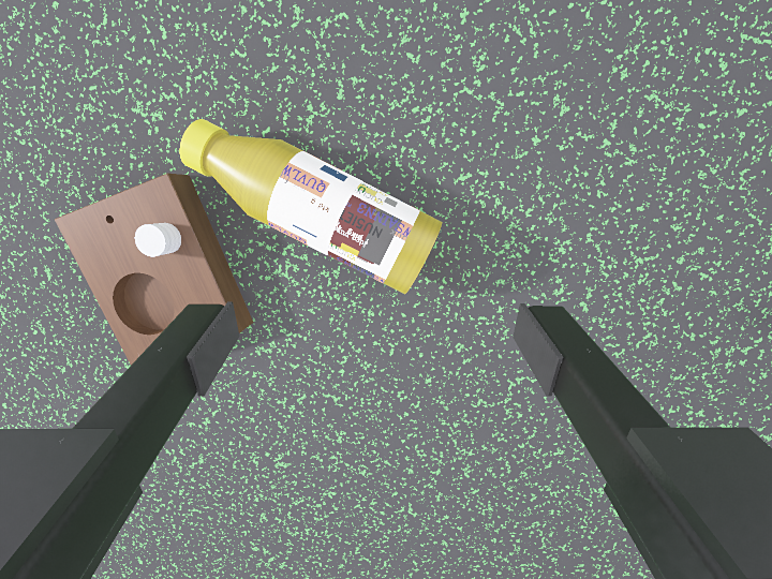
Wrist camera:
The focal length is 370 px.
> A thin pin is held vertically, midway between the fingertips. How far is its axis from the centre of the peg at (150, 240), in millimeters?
Approximately 153 mm.
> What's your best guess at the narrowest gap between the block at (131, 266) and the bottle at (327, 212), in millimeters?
Approximately 17 mm.
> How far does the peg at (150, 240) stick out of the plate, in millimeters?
Approximately 16 mm.
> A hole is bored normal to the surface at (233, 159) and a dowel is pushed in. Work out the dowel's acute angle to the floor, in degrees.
Approximately 65°.
